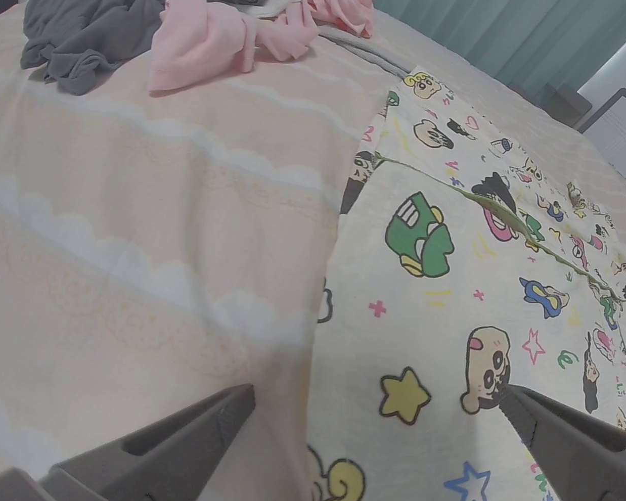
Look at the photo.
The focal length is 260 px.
How much farther into the scene does the spot at (473, 333) lie than the spot at (492, 422), in metres? Leave out the unit.

0.024

How much farther into the scene does the spot at (483, 193) lie than the spot at (372, 239), in metres? Leave out the unit.

0.048

Which of the spot at (348, 477) or the spot at (275, 315) is the shorter distance from the camera?

spot at (348, 477)

Estimate how far from the lens the spot at (495, 357) is. Use metres. Leave out the unit.

0.105

Now find how far the spot at (348, 477) is from the spot at (492, 422). Use metres. Leave out the unit.

0.073

